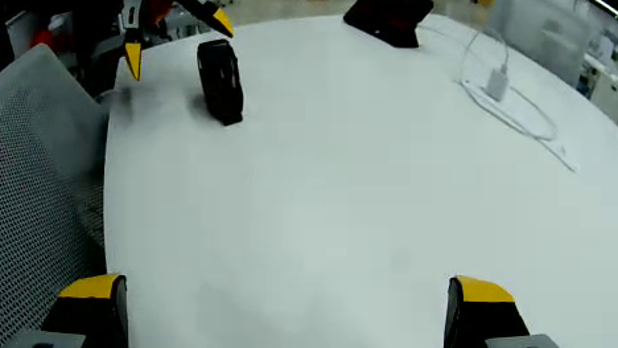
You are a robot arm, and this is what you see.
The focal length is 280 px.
> how long is the tape measure located at [219, 80]
Roughly is fine. Answer in a sentence.
From one end to the other, the tape measure located at [219, 80] is roughly 107 millimetres.
> the depth at the tape measure located at [219, 80]? Roughly is fine. Answer in a sentence.
The tape measure located at [219, 80] lies at roughly 320 millimetres from the camera.
